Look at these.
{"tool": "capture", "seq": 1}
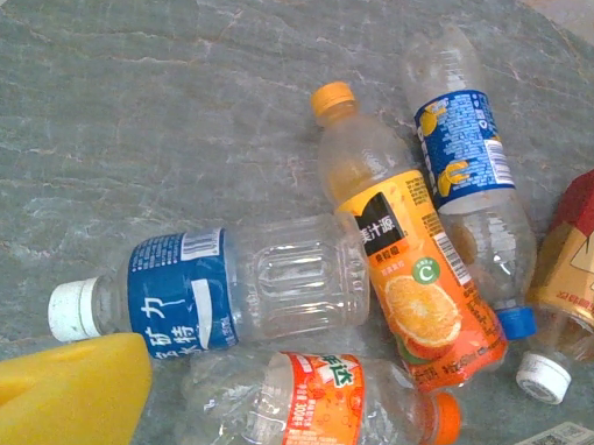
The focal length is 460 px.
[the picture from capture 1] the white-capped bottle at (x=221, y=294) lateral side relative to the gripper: left
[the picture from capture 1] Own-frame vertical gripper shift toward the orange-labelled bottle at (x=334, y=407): down
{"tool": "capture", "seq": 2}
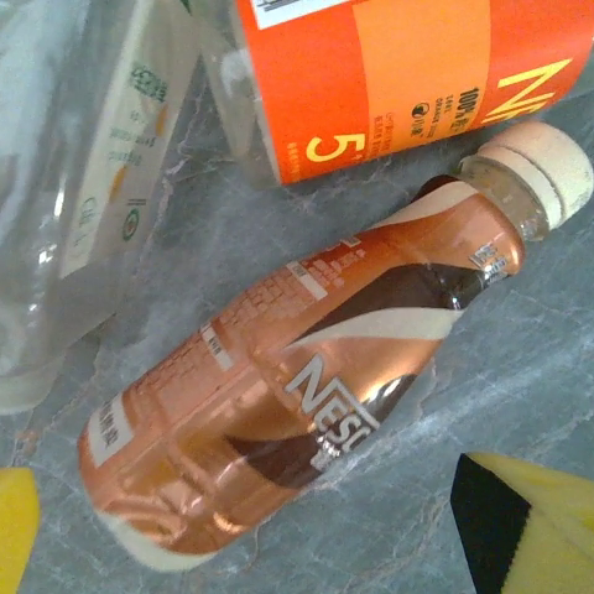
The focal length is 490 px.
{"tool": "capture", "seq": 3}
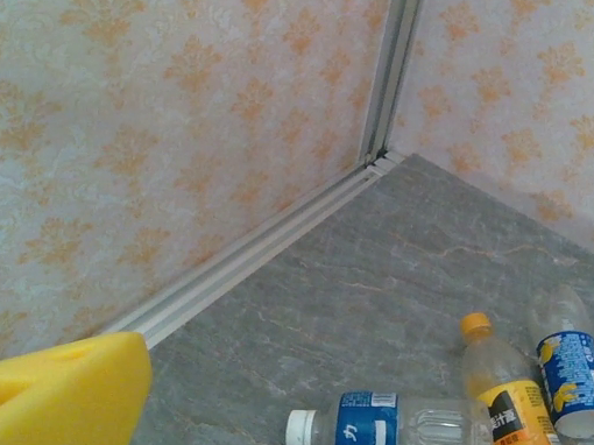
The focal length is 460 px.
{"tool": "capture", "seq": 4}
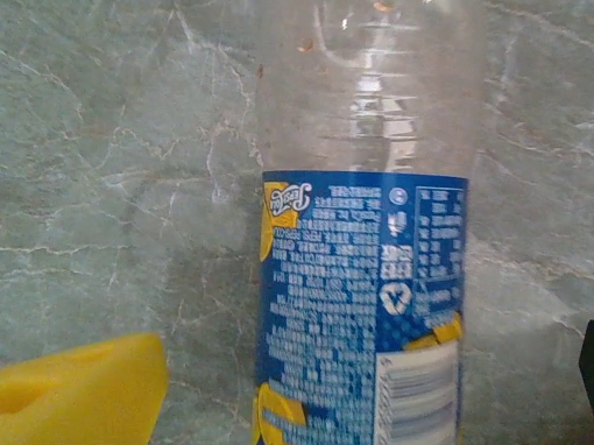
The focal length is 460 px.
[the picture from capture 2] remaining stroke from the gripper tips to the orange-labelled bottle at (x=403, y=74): 0.052 m
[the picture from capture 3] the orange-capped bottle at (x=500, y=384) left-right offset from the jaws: right 0.112 m
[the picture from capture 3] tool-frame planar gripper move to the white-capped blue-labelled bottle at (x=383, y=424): right 0.010 m, then down 0.250 m
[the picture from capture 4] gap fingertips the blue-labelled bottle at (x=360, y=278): 0.015 m
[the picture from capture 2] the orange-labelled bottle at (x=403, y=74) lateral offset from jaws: right 0.036 m
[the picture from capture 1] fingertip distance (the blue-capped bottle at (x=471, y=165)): 0.234 m
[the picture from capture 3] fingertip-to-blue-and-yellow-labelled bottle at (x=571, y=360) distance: 0.410 m
